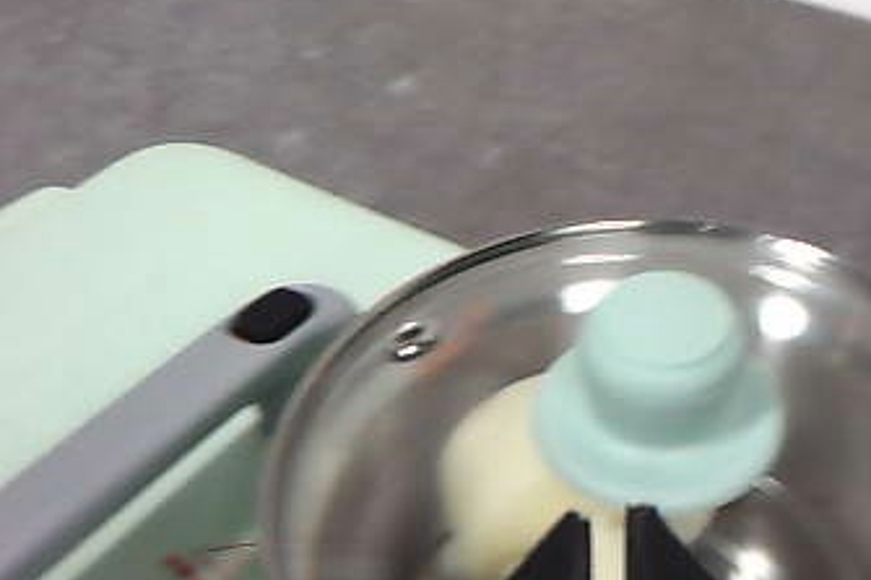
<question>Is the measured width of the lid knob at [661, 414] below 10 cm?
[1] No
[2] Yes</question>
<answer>[2] Yes</answer>
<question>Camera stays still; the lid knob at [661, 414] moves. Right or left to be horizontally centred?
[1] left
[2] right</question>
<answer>[1] left</answer>
